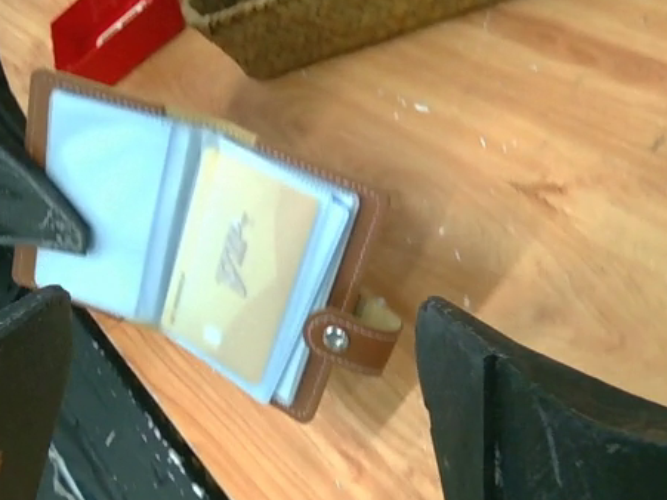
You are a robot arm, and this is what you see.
Can you tell me which is farther away, the spot at pixel 101,269 or the spot at pixel 231,478? the spot at pixel 231,478
Is the spot at pixel 660,64 more distant from the camera than 0.1 m? yes
Does the spot at pixel 148,73 appear deeper in the image than the spot at pixel 136,176? yes
